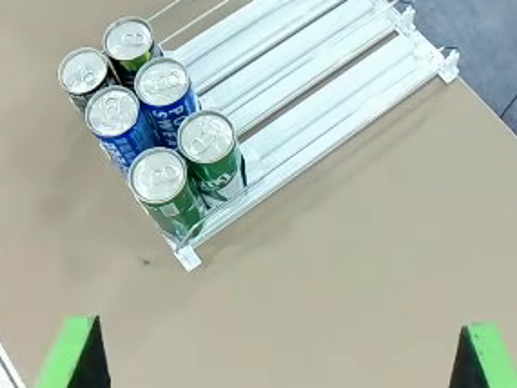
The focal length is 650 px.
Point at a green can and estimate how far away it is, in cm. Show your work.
Position in the image: (158, 178)
Endpoints: (144, 204), (191, 184)
Apparent size = sqrt((191 - 144)**2 + (204 - 184)**2) = 51 px
Physical size ~ 4.4 cm
Depth = focal length * physical size / apparent size = 650 * 4.4 / 51 = 56.1 cm
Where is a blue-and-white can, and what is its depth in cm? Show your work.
Position in the image: (164, 87)
Endpoints: (145, 111), (193, 93)
Apparent size = sqrt((193 - 145)**2 + (111 - 93)**2) = 51 px
Physical size ~ 4.7 cm
Depth = focal length * physical size / apparent size = 650 * 4.7 / 51 = 59.9 cm
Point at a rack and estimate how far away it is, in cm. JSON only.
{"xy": [303, 64], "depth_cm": 74.8}
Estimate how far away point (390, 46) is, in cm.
75.0
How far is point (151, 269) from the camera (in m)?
0.672
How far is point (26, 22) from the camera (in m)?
0.806
